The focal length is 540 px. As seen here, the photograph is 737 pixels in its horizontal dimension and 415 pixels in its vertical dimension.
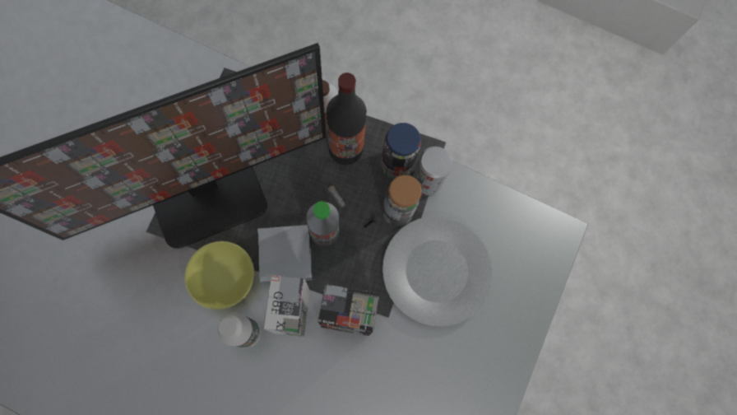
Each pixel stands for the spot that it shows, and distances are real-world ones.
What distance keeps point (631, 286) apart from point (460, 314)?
1.054 m

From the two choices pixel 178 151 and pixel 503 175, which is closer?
pixel 178 151

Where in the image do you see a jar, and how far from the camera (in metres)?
[401,200], 1.010 metres

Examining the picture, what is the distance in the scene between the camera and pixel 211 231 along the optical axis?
1.121m

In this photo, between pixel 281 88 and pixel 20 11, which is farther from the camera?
pixel 20 11

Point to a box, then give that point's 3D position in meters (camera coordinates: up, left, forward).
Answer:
(348, 310), at (-0.177, 0.035, 0.939)

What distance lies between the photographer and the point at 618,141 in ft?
6.603

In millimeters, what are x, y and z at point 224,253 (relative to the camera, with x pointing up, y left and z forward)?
(-93, 294, 1105)

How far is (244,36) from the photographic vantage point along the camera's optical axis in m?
2.060

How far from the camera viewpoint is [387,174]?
1173mm

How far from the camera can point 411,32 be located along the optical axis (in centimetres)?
209.9

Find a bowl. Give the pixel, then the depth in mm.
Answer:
[219, 275], 1103 mm

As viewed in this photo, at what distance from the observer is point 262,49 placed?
2048 millimetres

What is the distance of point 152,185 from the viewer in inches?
38.75

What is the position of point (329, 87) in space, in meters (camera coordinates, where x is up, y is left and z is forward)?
(0.236, 0.077, 1.071)

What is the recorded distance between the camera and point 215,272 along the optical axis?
3.623ft

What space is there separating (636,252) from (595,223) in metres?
0.167

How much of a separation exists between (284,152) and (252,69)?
0.330 m

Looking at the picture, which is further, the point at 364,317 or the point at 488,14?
the point at 488,14

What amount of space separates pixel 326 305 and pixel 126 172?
1.319 feet
